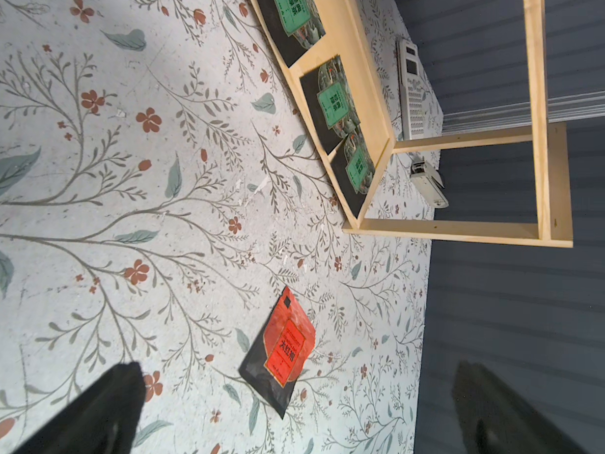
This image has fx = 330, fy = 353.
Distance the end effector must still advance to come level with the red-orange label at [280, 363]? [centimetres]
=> 15.4 cm ahead.
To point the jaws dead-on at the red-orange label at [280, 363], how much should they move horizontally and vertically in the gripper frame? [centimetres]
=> The alignment correction needed for the red-orange label at [280, 363] in the tool frame is 1.4 cm to the left and 19.6 cm down.
